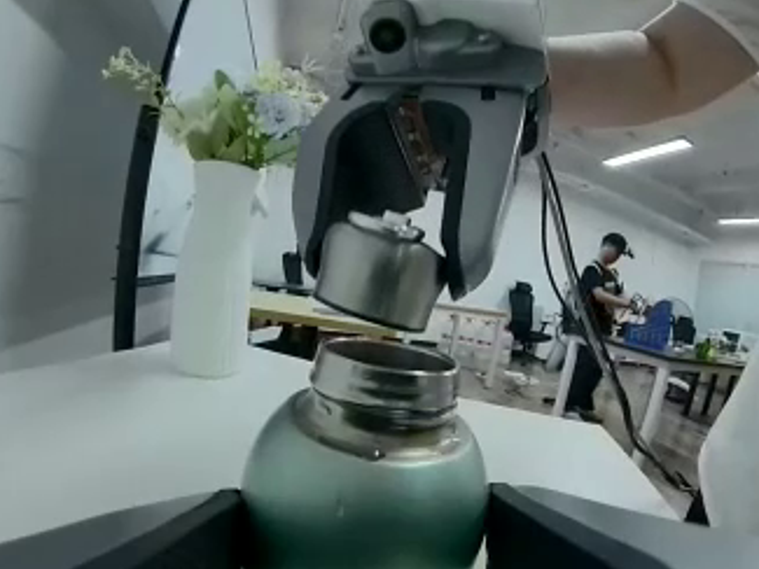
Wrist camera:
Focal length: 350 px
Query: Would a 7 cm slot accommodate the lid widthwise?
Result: yes
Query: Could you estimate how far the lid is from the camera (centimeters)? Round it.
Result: 12 cm
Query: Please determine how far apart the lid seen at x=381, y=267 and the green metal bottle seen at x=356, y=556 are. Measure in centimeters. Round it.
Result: 9 cm
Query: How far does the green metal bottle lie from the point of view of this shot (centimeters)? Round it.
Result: 8 cm
